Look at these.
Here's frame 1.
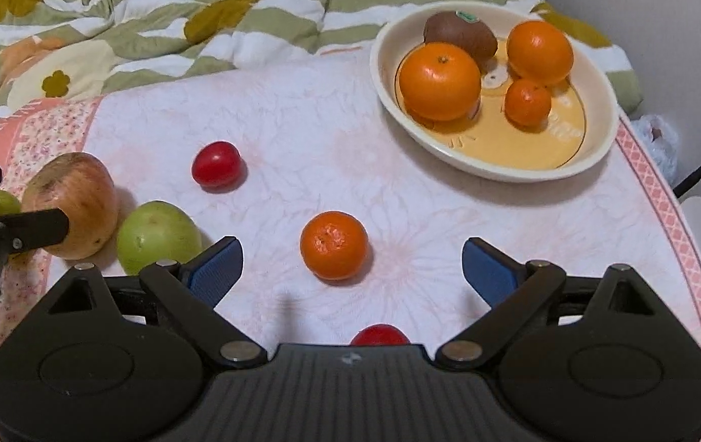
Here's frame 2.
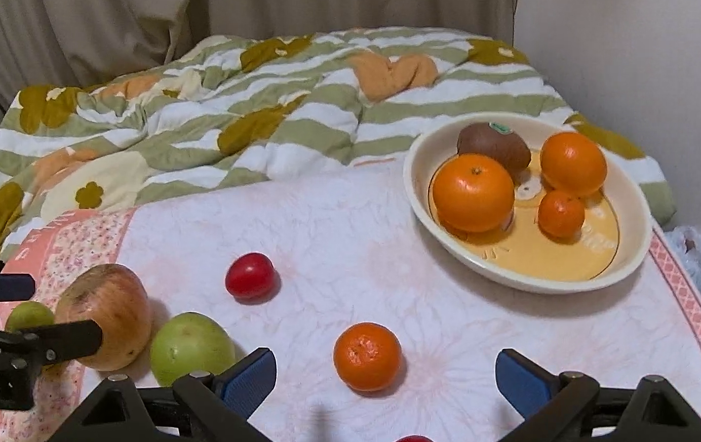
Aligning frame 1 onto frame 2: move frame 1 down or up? down
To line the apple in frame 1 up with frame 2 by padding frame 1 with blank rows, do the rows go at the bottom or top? top
